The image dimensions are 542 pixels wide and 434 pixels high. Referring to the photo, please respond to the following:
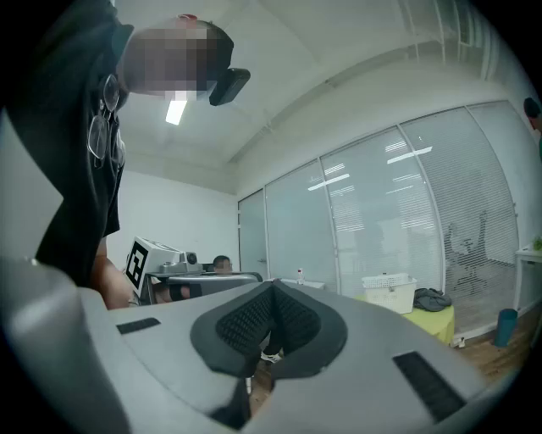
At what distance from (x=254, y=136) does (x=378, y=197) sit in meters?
2.55

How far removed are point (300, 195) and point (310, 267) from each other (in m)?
0.97

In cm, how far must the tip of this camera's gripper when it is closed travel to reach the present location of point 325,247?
147.7

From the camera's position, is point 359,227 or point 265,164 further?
point 265,164

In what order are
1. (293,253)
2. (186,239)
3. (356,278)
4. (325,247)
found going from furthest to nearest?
(186,239) > (293,253) > (325,247) > (356,278)

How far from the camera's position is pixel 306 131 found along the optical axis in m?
1.78

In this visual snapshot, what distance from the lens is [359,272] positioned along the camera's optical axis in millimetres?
1113

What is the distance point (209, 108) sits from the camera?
1632mm

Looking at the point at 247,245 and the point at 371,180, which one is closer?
the point at 371,180

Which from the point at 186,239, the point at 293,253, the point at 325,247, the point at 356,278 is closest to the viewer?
the point at 356,278

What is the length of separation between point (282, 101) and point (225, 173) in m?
1.95

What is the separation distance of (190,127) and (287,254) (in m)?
2.82

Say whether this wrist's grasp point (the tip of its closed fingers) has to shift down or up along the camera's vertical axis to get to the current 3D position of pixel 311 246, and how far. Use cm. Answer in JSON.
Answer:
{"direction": "down", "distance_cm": 31.5}

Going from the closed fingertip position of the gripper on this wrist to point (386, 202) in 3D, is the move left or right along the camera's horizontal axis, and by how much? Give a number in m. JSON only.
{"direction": "right", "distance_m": 1.141}

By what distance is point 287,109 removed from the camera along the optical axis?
193.4 cm

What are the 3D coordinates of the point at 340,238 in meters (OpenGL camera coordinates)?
(0.758, -0.242, -1.308)

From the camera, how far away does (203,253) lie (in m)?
2.18

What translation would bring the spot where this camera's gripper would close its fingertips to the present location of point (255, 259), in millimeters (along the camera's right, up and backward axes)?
(-303, -730, -2138)

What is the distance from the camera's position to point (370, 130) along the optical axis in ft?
3.63

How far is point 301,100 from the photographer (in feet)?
5.77

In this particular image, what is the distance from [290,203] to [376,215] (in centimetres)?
110.6

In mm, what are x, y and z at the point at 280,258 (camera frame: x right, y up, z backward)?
(124, -626, -1840)

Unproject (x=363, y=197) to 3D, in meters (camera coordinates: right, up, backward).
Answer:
(0.970, 0.200, -1.184)

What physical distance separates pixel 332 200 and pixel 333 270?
2.667ft

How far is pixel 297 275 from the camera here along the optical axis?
160.2 centimetres

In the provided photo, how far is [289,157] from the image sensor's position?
1.96 meters
